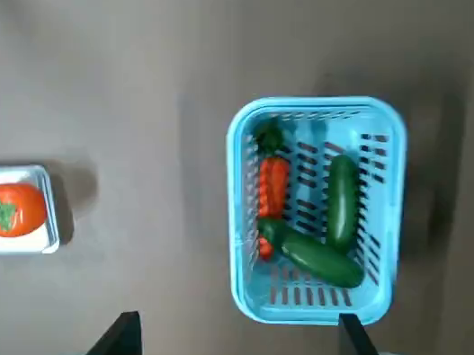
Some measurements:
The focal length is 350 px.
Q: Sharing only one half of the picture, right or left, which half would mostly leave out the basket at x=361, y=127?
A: left
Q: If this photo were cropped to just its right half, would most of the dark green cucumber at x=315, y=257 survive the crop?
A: yes
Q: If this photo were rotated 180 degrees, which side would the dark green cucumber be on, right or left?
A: left
